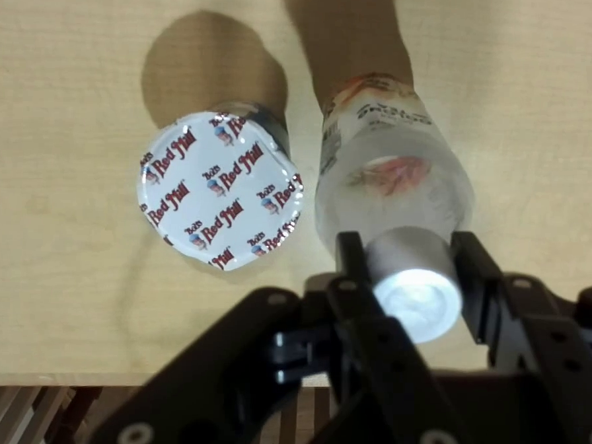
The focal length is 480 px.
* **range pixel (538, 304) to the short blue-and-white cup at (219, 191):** 8in
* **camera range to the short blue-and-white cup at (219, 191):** 11in
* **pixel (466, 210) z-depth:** 7in
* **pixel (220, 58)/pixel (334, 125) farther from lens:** Pixel (220, 58)
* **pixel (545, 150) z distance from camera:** 14in
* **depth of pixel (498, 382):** 4in
